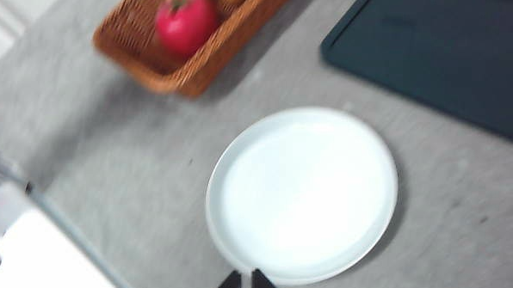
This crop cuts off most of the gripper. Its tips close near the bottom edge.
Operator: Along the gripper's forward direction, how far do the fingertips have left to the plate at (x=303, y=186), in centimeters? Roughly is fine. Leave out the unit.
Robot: 26
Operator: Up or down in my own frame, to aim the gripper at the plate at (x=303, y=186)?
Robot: down
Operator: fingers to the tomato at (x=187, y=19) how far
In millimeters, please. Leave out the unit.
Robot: 407
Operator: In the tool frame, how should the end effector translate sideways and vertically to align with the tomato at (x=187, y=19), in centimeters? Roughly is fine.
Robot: 7 left / 9 up
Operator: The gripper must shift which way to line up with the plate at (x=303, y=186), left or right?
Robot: right
